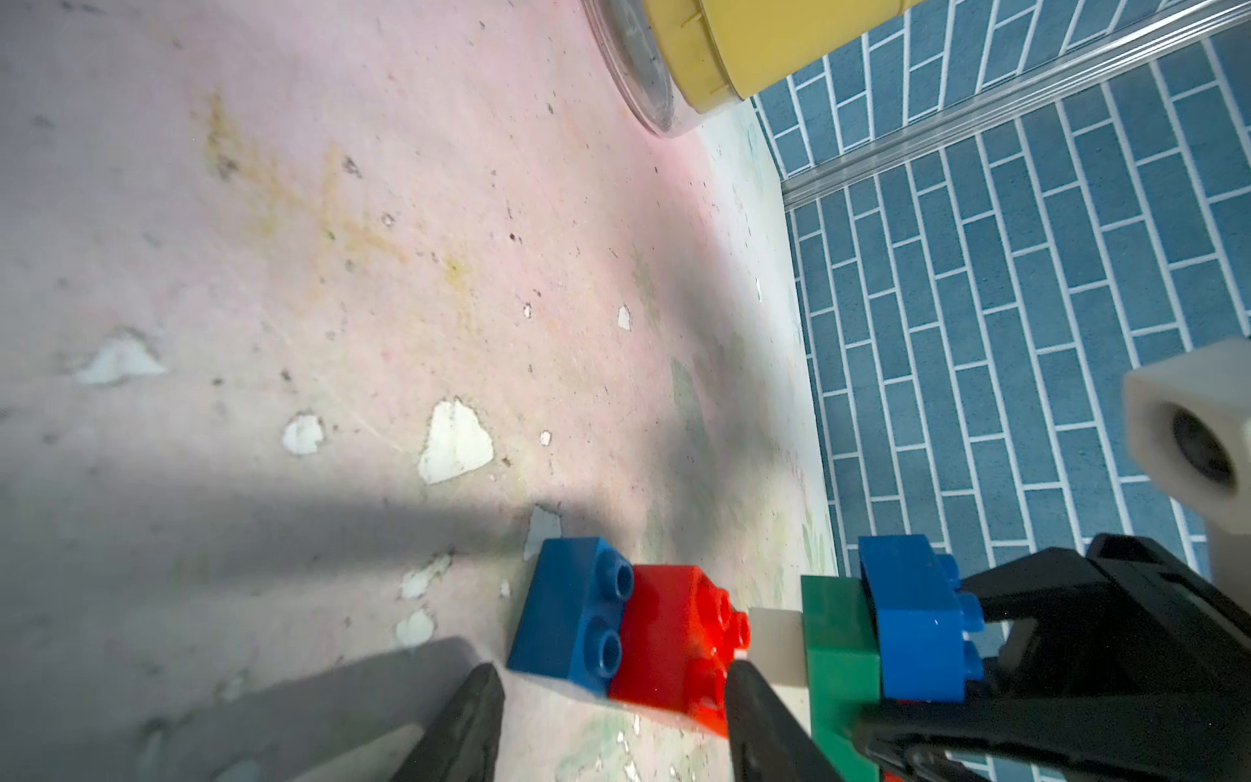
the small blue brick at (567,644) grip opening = 2.3cm.
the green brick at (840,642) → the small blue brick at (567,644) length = 8.6cm.
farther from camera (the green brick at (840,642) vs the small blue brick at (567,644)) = The green brick.
